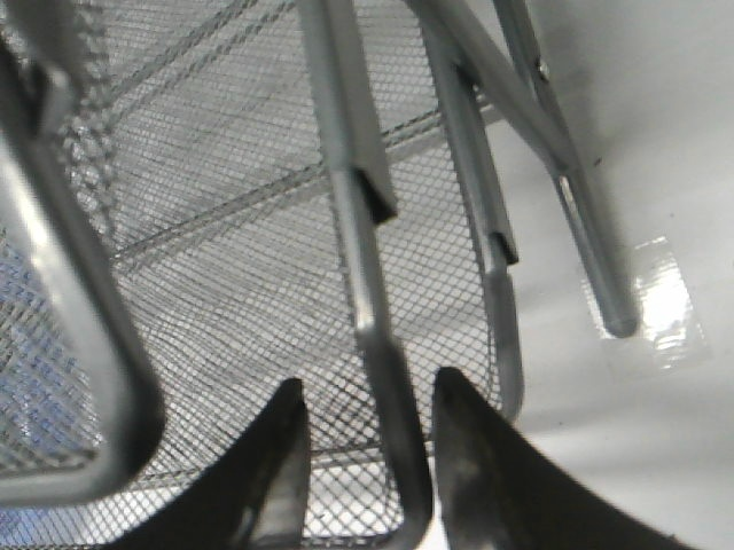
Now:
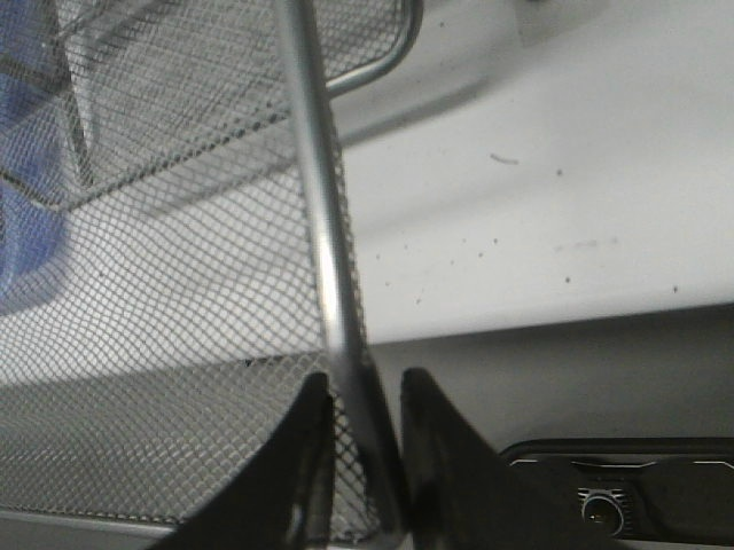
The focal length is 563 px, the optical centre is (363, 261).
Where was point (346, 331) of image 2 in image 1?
moved
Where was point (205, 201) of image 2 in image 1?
hidden
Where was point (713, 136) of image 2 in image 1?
out of view
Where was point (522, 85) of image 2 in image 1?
[652, 423]
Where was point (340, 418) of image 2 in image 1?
on the gripper
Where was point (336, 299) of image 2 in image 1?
moved
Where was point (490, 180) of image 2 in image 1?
hidden
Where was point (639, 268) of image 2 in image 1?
out of view
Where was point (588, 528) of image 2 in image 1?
on the gripper
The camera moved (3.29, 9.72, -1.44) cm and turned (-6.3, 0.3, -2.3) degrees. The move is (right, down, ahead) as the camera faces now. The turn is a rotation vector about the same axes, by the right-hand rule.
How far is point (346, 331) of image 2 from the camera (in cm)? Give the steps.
Same point in image 1: it moved, so can't triangulate
Depth by eye ≈ 9.0 cm
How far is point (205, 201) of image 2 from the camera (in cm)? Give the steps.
Same point in image 1: hidden, so can't triangulate
Depth by eye ≈ 27.5 cm
